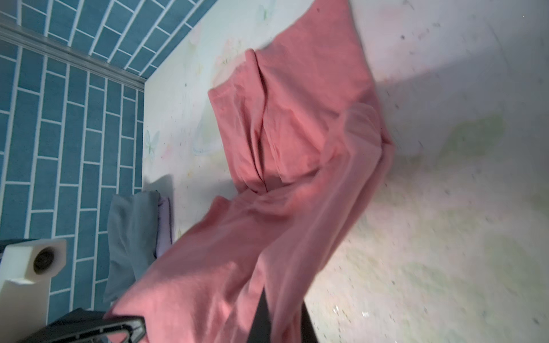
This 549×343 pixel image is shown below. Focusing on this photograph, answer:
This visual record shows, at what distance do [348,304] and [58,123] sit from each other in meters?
0.783

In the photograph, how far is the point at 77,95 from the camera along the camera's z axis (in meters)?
0.555

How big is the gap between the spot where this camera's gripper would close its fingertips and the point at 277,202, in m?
0.133

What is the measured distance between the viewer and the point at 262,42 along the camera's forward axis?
1.037 feet

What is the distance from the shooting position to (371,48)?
0.212 metres

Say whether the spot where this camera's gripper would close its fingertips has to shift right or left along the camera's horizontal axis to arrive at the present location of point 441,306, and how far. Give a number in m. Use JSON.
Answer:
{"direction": "right", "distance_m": 0.140}

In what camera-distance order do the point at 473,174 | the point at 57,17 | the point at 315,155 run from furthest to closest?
the point at 57,17
the point at 315,155
the point at 473,174

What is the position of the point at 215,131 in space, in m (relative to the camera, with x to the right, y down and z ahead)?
(-0.124, -0.086, 0.378)

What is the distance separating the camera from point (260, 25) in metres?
0.322

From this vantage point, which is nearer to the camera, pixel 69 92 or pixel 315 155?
pixel 315 155

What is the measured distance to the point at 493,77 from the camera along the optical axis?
15.4cm

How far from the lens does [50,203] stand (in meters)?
0.488

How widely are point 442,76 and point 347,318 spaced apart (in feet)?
0.794

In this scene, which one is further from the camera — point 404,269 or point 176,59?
point 176,59

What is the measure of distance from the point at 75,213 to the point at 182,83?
1.448ft

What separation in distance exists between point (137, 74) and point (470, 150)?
86.6 cm

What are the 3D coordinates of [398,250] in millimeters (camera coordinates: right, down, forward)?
(115, 65, 184)

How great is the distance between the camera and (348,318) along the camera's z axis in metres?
0.207

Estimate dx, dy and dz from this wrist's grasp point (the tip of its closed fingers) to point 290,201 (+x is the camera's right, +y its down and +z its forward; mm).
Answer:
(14, -26, 119)

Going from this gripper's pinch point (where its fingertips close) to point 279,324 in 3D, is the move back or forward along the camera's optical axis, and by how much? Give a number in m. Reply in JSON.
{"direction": "back", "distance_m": 0.028}

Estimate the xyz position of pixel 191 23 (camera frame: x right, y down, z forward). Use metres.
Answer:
(-0.220, -0.367, 0.487)

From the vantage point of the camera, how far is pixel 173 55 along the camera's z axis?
20.50 inches

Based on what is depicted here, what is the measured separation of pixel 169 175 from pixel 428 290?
0.523 metres

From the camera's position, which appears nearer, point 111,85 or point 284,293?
point 284,293

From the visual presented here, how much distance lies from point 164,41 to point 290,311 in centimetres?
69.3

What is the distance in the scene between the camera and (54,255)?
0.174 metres

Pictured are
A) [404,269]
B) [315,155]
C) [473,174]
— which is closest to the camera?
[473,174]
